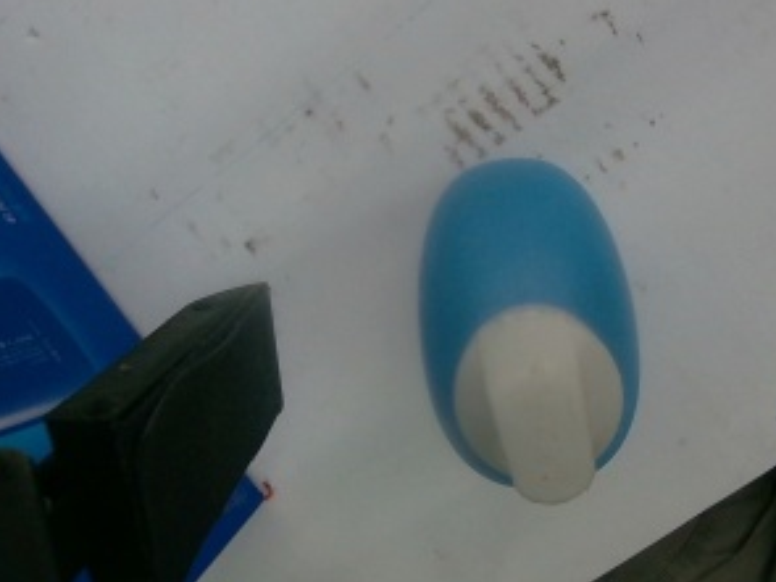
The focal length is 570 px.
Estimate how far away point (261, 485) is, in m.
0.314
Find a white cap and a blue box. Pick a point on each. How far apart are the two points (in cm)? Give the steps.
White cap: pixel (537, 380), depth ≈ 10.5 cm
Blue box: pixel (22, 327), depth ≈ 24.4 cm
Difference in the image plane ≈ 20.6 cm
Depth difference = 24.4 − 10.5 = 13.9 cm
Straight-line distance = √(difference in the image plane² + depth difference²) = √(20.6² + 13.9²) = 24.9 cm
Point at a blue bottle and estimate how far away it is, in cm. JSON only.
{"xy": [527, 309], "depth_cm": 11.7}
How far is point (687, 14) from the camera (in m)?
0.277
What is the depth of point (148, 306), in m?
0.306
